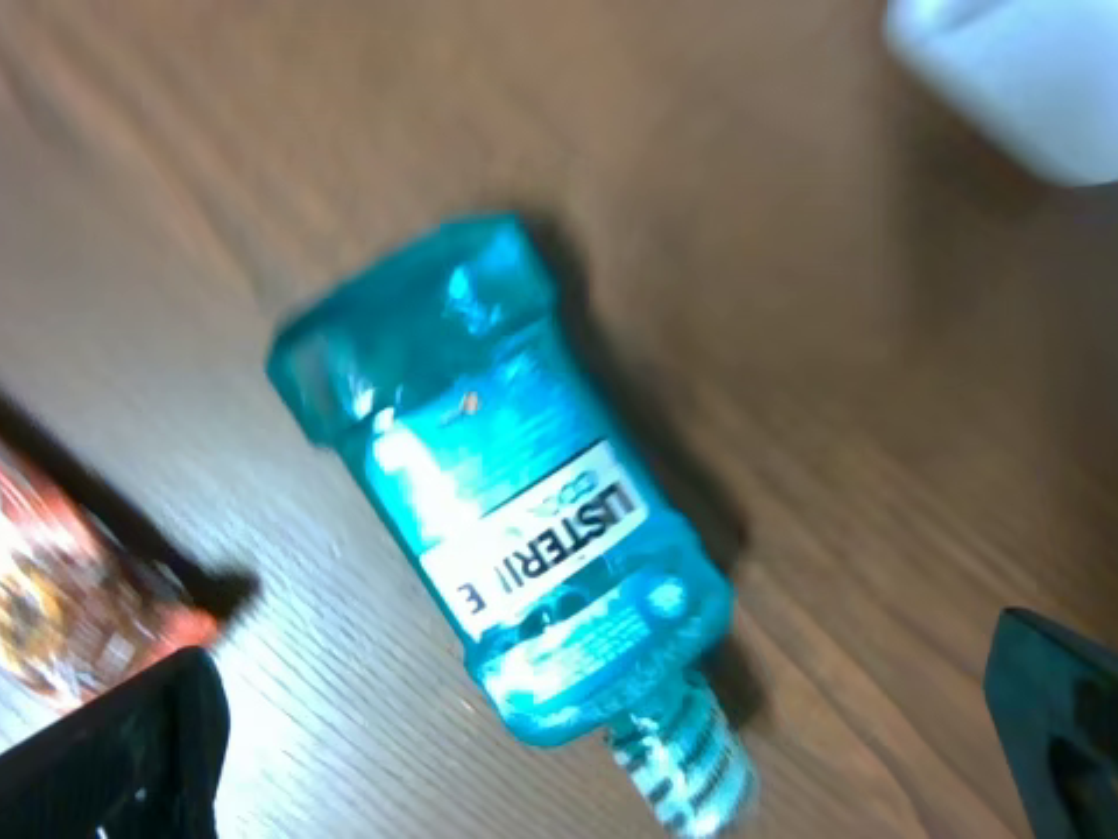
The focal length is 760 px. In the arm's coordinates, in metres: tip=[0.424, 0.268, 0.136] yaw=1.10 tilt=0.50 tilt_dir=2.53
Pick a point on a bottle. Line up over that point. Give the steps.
Bottle: at (432, 383)
Spot straight below the gripper: (553, 580)
Gap right in the picture ≈ -0.032 m
Gap up in the picture ≈ 0.049 m
Picture right, in the arm's axes = (cos(yaw), sin(yaw)) = (cos(1.10), sin(1.10)) = (0.454, 0.891)
Picture up, in the arm's axes = (-sin(yaw), cos(yaw)) = (-0.891, 0.454)
Move = gap right × picture right + gap up × picture up = -0.032 × (0.454, 0.891) + 0.049 × (-0.891, 0.454) = (-0.058, -0.006) m
Goal = tip + move = (0.424, 0.268) + (-0.058, -0.006) = (0.366, 0.262) m
Length of the move = √((-0.058)² + (-0.006)²) = 0.058 m
Lined up already (within 0.02 m)? 0.058 ≥ 0.02, so no
